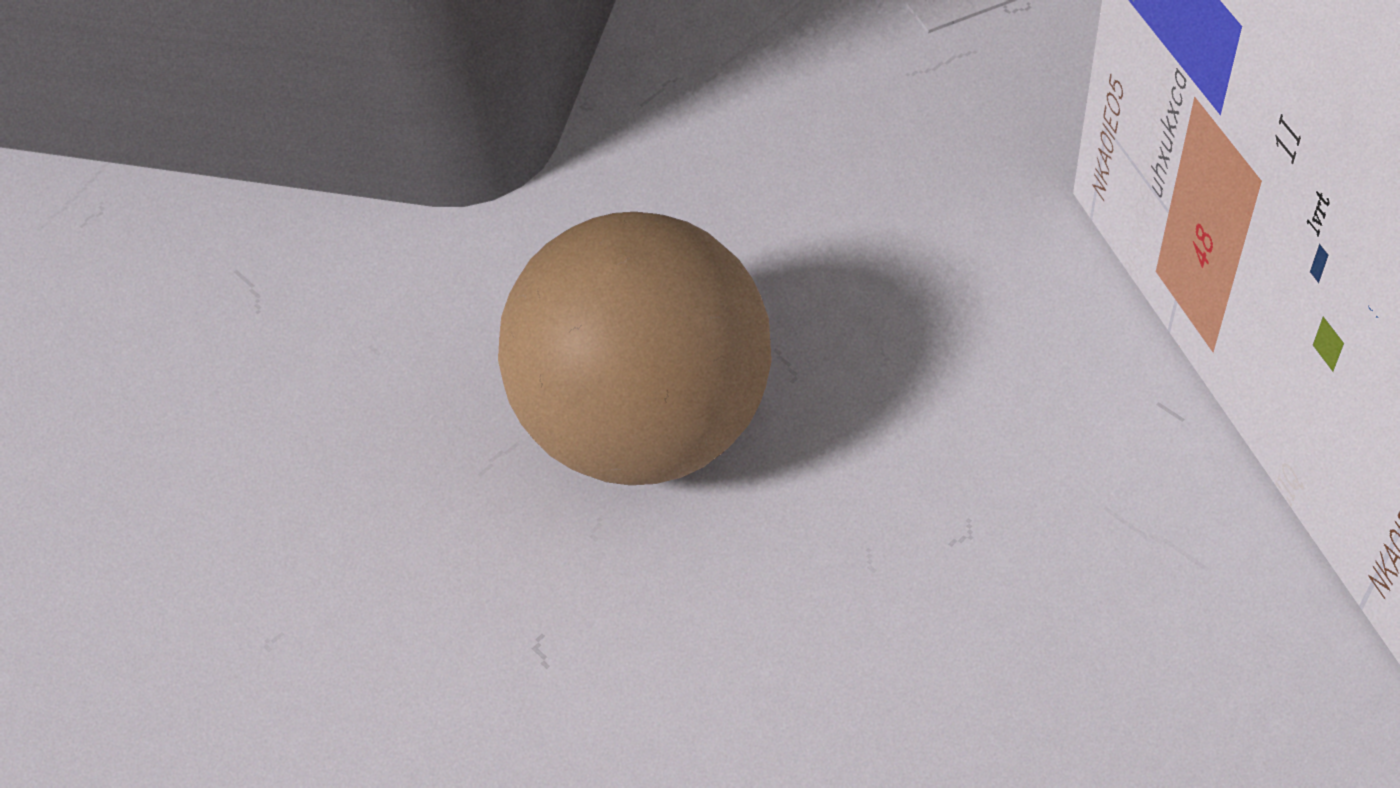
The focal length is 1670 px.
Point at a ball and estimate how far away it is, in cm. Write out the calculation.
Pixel: (634, 348)
Edge pixels: (505, 304), (763, 390)
Size in pixels = √((763 - 505)² + (390 - 304)²) = 272 px
True size ≈ 4.1 cm
Distance from the camera = focal length · true size / size in pixels = 1670 · 4.1 / 272 = 25.2 cm
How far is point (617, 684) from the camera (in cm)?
25.3
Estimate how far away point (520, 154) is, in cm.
30.9
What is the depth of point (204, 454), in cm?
28.4
